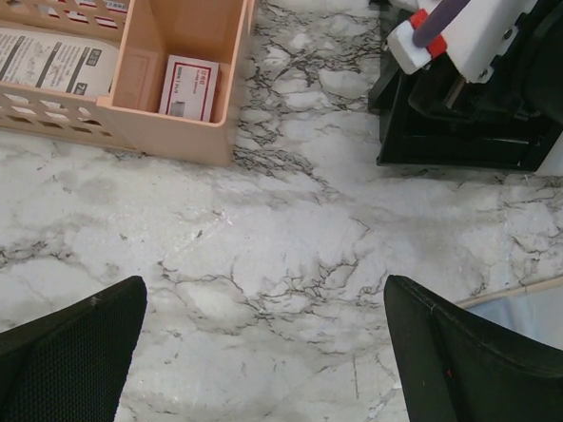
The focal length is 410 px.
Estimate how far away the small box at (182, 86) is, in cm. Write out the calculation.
Real size ≈ 3.7 cm
Edge pixels: (163, 83), (214, 92)
Size in the image = √((214 − 163)² + (92 − 83)²) = 52 px
Distance from the camera = focal length × real size ÷ size in the image = 410 × 3.7 ÷ 52 = 29.2 cm
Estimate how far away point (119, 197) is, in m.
0.304
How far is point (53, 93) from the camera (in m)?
0.223
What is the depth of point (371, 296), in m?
0.313
